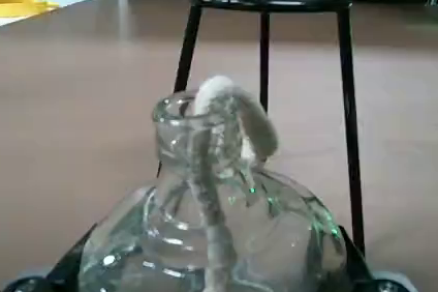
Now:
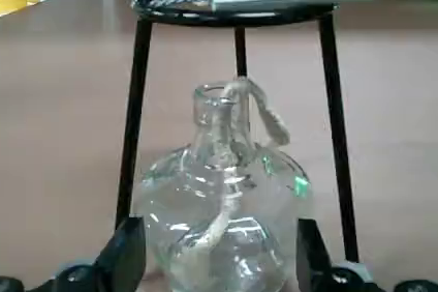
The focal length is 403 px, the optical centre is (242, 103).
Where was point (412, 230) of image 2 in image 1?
[410, 210]
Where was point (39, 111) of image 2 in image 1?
[68, 101]
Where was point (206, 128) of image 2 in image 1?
moved
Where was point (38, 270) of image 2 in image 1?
[80, 226]
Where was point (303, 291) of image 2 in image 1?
on the gripper
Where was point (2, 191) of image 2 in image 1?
[41, 163]
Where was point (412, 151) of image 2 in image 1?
[412, 149]
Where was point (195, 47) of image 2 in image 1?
[210, 53]
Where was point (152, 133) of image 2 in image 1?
hidden
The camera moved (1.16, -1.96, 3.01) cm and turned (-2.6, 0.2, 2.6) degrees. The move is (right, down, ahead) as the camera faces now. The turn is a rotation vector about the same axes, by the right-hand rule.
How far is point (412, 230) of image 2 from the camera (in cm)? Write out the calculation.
Match in image 1: (410, 210)
Lens distortion: small
With the camera's turn undone = (410, 210) rotated by (2.6, -0.2, -2.6) degrees = (411, 183)
Disparity in y = 183 - 230 = -47 px
Pixels from centre = 183 - 103 = 80 px
Depth = (focal length * move down - pixels from centre * move ahead) / disparity = (403 * (-1.96) - 80 * 3.01) / (-47) = (-789.88 - 240.8) / (-47) = -1030.68 / (-47) = 21.9 cm
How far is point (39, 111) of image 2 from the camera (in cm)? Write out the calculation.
Match in image 1: (68, 101)
Lens distortion: small
With the camera's turn undone = (68, 101) rotated by (2.6, -0.2, -2.6) degrees = (66, 91)
Disparity in x = 66 - 39 = 27 px
Pixels from centre = 66 - 242 = -176 px
Depth = (focal length * move right - pixels from centre * move ahead) / disparity = (403 * 1.16 - (-176) * 3.01) / 27 = (467.48 - (-529.76)) / 27 = 997.24 / 27 = 36.9 cm
